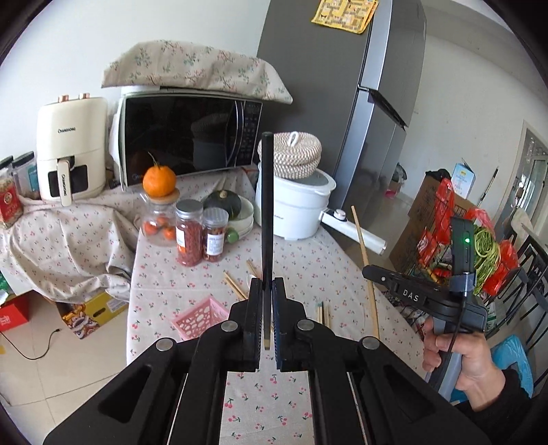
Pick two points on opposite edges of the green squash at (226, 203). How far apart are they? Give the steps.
Physical size ≈ 9.6 cm
Edge pixels: (208, 195), (240, 209)
Size in pixels = √((240 - 208)² + (209 - 195)²) = 35 px
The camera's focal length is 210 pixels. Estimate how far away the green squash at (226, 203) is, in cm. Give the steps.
Depth = focal length × physical size / size in pixels = 210 × 9.6 / 35 = 57.6 cm
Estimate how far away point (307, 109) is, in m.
0.706
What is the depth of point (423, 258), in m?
0.468
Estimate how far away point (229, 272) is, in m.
0.481
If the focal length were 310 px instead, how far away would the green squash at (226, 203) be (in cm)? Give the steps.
Depth = focal length × physical size / size in pixels = 310 × 9.6 / 35 = 85.0 cm
